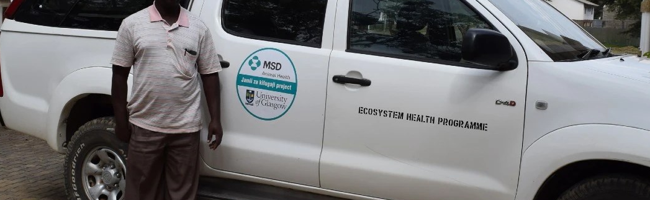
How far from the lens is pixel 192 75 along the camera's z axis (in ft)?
15.0

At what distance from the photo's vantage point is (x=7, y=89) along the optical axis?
5807 mm

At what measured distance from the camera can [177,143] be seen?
4650 mm

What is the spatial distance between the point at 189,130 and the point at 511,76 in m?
1.81

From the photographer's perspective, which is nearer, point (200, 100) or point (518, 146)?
point (518, 146)

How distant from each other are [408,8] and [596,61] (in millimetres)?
1026

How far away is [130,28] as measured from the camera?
454 centimetres

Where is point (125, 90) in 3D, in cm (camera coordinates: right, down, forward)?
(-111, -5, 464)

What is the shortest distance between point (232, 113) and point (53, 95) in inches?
56.5

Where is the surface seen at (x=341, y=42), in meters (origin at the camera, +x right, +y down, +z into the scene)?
(0.09, -0.31, 4.50)

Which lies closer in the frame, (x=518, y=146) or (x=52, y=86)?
(x=518, y=146)

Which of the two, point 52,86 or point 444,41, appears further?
point 52,86

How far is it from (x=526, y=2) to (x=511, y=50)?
0.79m

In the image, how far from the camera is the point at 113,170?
526cm

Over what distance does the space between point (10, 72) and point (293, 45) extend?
2.30 m

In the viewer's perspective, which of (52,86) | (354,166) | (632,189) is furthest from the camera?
(52,86)

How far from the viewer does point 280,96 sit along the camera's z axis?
4.60 m

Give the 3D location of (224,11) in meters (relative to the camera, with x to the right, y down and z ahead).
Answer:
(-0.60, -0.53, 4.96)

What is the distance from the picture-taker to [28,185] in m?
6.87

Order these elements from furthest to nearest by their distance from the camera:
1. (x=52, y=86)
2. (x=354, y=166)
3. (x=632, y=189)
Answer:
(x=52, y=86)
(x=354, y=166)
(x=632, y=189)

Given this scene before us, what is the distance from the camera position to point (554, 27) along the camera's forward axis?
14.7 feet

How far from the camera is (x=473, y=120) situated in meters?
4.03

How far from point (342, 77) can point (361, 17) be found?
1.23ft
